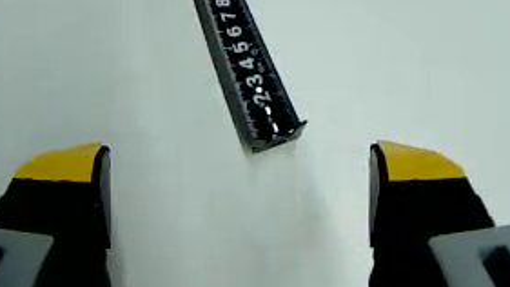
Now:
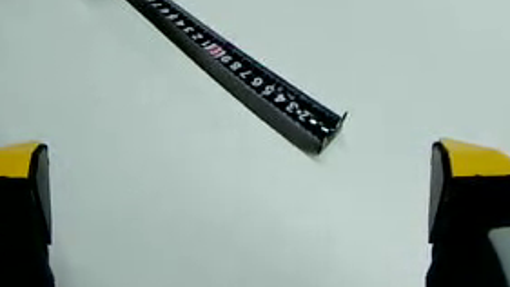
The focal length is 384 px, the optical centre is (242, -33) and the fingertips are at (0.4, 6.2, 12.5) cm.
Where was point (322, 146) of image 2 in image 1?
[261, 147]
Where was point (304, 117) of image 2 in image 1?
[260, 99]
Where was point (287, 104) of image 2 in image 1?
[251, 74]
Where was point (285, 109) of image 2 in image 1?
[244, 81]
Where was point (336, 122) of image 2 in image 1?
[291, 126]
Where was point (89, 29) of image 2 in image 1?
out of view
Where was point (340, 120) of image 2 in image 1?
[297, 126]
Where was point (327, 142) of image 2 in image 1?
[270, 145]
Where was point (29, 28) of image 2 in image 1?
out of view
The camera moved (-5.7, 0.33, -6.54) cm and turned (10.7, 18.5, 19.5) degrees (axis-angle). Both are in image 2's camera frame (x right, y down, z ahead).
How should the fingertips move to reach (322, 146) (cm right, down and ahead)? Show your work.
In image 1: (261, 147)
Lens distortion: noticeable, but triangulation still works here
Corrected for the turn = (261, 147) rotated by (-10.7, -18.5, -19.5) degrees = (213, 248)
Disparity in x = 213 - 322 = -109 px
Pixels from centre = 213 - 242 = -29 px
Depth = (focal length × move right - pixels from centre × move ahead) / disparity = (384 × (-5.7) - (-29) × (-6.54)) / (-109) = (-2188.8 - 189.66) / (-109) = -2378.46 / (-109) = 21.8 cm
Right of the camera ≈ 5.0 cm
Down from the camera ≈ 11.2 cm
From the fingertips = (right, down, depth) - fingertips = (5.0, 11.2, 21.8) - (0.4, 6.2, 12.5) = (4.6, 5.0, 9.3) cm
If I closed now, would that point be between the fingertips? no
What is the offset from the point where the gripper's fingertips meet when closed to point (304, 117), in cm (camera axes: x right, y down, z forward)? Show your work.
In image 1: (260, 99)
Lens distortion: noticeable, but triangulation still works here
Corrected for the turn = (260, 99) rotated by (-10.7, -18.5, -19.5) degrees = (194, 195)
Disparity in x = 194 - 304 = -110 px
Pixels from centre = 194 - 242 = -48 px
Depth = (focal length × move right - pixels from centre × move ahead) / disparity = (384 × (-5.7) - (-48) × (-6.54)) / (-110) = (-2188.8 - 313.92) / (-110) = -2502.72 / (-110) = 22.8 cm
Right of the camera ≈ 3.9 cm
Down from the camera ≈ 9.4 cm
From the fingertips = (right, down, depth) - fingertips = (3.9, 9.4, 22.8) - (0.4, 6.2, 12.5) = (3.5, 3.2, 10.3) cm
If I closed now, would that point be between the fingertips? no
